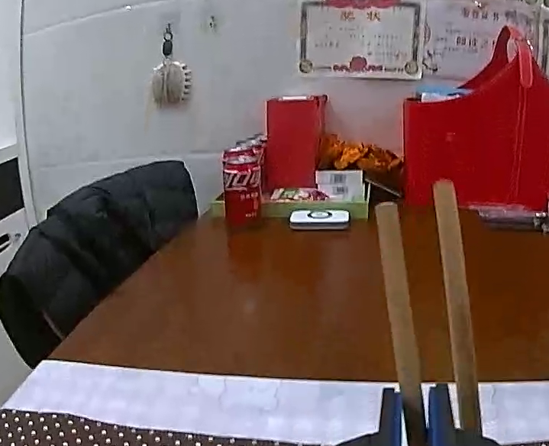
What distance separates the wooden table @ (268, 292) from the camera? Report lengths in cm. About 55.3 cm.
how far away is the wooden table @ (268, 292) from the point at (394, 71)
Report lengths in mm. approx 652 mm
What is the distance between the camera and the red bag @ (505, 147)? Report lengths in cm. 79.0 cm or so.
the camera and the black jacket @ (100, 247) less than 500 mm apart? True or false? false
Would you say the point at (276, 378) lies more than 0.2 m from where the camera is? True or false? true
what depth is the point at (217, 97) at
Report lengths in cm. Looks like 108.9 cm.
